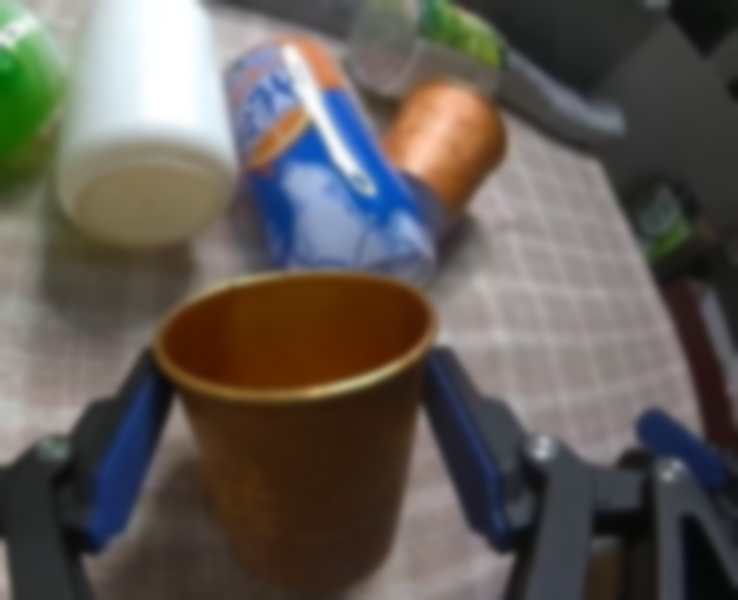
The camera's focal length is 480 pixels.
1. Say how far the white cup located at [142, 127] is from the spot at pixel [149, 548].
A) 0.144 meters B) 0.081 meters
A
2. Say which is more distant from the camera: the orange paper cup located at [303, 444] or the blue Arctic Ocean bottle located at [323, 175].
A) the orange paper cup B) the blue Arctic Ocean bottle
B
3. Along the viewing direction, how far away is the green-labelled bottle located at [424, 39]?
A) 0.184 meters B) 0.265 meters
B
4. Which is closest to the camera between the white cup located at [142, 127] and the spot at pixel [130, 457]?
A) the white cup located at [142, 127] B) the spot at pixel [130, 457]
B
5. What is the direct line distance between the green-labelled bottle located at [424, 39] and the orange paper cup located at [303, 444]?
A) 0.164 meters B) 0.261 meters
B
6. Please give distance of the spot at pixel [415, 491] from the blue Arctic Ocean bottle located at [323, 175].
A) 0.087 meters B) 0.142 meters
B
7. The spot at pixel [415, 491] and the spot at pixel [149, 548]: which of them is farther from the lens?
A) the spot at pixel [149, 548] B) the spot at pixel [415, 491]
B
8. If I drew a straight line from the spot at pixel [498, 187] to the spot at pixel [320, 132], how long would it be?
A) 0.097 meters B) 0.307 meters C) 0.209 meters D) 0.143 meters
C
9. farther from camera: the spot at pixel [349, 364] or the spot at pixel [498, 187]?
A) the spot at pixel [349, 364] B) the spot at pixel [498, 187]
B
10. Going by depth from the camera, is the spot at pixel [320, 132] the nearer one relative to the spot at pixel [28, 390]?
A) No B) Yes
A
